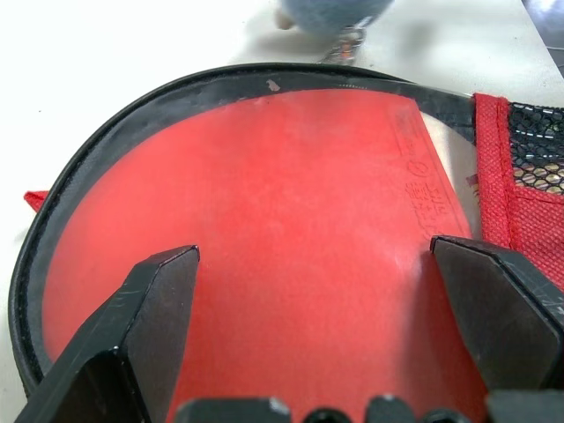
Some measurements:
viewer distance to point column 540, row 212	0.116 metres.
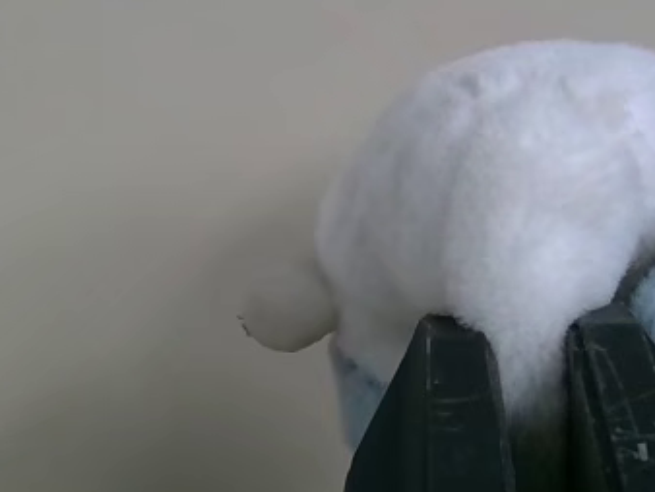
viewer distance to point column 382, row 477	0.065 metres.
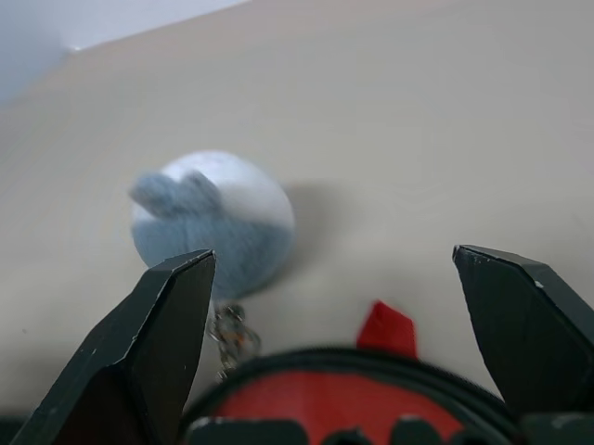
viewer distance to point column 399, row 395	0.139 metres.
